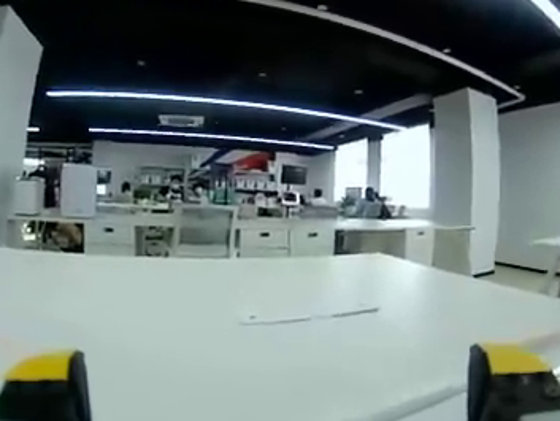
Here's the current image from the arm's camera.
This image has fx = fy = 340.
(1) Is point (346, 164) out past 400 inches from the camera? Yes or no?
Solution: no
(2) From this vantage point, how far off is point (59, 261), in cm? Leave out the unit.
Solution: 88.0
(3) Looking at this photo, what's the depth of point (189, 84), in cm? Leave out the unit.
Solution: 430.0
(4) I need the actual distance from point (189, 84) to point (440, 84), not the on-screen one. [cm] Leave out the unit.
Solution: 353.6
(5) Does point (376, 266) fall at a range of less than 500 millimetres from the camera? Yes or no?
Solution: no
